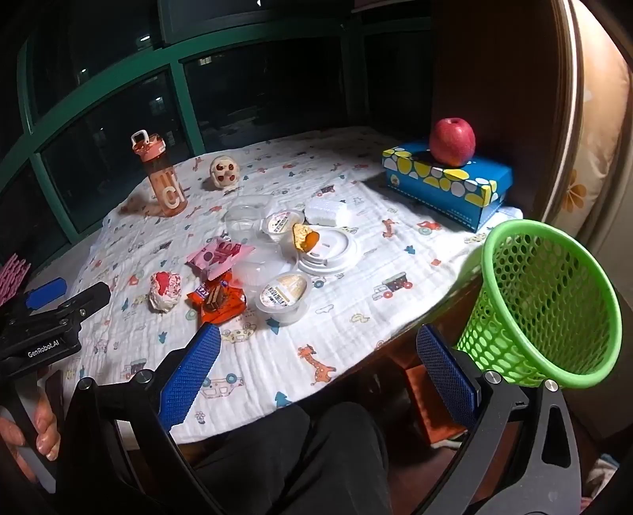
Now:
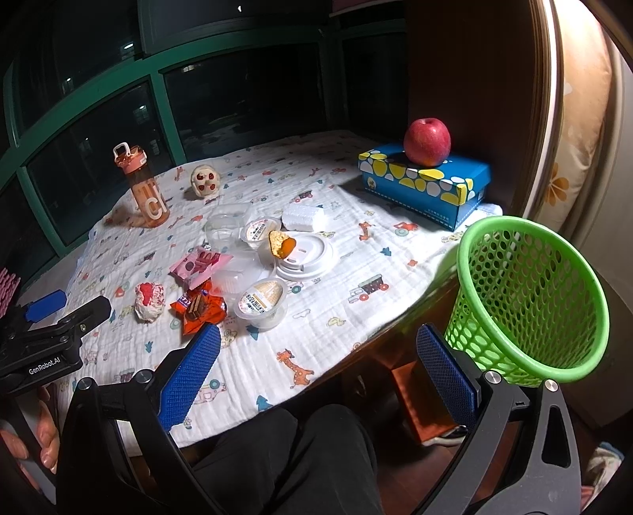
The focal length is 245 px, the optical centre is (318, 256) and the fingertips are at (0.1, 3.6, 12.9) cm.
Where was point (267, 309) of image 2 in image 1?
[290, 303]
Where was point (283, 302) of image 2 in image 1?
[306, 296]
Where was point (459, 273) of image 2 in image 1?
[484, 274]
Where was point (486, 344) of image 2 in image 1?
[507, 346]
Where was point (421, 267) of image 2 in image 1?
[444, 267]
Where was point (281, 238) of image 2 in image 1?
[305, 231]
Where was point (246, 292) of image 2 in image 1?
[268, 285]
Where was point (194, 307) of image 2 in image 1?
[212, 298]
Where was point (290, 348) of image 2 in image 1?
[312, 343]
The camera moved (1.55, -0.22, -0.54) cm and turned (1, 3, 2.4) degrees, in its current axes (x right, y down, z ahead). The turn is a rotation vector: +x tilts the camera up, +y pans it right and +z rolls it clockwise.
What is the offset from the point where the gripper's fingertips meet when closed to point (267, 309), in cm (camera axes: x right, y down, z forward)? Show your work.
In image 1: (290, 303)
Lens distortion: too large to triangulate
Depth by eye ≈ 27.5 cm
Right of the camera ≈ -6.0 cm
Down from the camera ≈ 6.2 cm
Offset = (right, down, depth) − fingertips = (-6.0, 6.2, 27.5) − (0.1, 3.6, 12.9) = (-6.1, 2.6, 14.6) cm
Would closing now pinch that exact spot? no
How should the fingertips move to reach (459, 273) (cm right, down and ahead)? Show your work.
In image 1: (484, 274)
Lens distortion: too large to triangulate
Depth by eye ≈ 23.8 cm
Right of the camera ≈ 15.7 cm
Down from the camera ≈ 1.9 cm
Offset = (right, down, depth) − fingertips = (15.7, 1.9, 23.8) − (0.1, 3.6, 12.9) = (15.6, -1.7, 10.9) cm
Would closing now pinch that exact spot? no
